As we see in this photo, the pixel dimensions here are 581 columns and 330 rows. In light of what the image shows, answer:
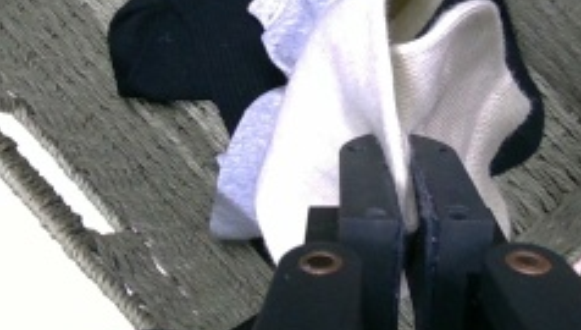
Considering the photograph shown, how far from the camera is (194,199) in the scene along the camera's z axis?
1.086ft

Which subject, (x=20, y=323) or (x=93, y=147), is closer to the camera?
(x=93, y=147)

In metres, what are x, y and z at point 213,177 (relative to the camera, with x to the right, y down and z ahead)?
(-0.045, 0.007, 0.329)

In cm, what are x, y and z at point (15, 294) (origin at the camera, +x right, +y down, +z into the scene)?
(-17.1, 8.1, 35.6)

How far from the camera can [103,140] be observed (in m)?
0.337

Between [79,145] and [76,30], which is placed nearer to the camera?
[79,145]

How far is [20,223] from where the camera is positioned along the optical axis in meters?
0.354

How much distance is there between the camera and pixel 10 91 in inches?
11.20

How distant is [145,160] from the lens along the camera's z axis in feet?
1.102

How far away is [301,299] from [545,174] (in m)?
0.271

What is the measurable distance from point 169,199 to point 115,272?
11.1cm

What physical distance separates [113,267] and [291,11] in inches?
6.08

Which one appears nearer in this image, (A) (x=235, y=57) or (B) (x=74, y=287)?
(A) (x=235, y=57)

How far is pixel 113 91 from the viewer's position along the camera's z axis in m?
0.339

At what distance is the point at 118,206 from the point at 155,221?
2.9 centimetres

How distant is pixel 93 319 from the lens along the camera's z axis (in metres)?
0.348

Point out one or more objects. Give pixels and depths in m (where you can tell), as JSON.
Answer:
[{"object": "black sock", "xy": [176, 37], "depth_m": 0.319}, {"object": "cream sock", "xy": [367, 84]}]

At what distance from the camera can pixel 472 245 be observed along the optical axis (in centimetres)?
7.5
